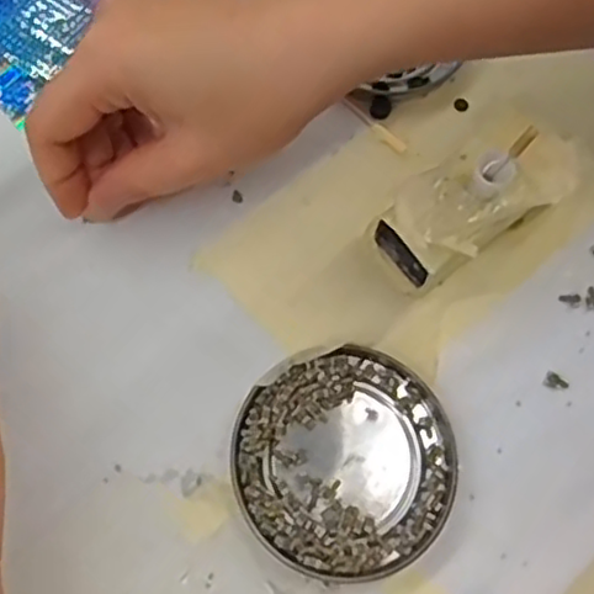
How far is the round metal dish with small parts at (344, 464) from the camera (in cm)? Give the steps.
Edges: (344, 344), (344, 583)
Actual span: about 8.7 cm
Span in the image = 583 - 344 = 239 px
Focal length: about 800 px
Depth = focal length * actual span / span in the image = 800 * 8.7 / 239 = 29.1 cm
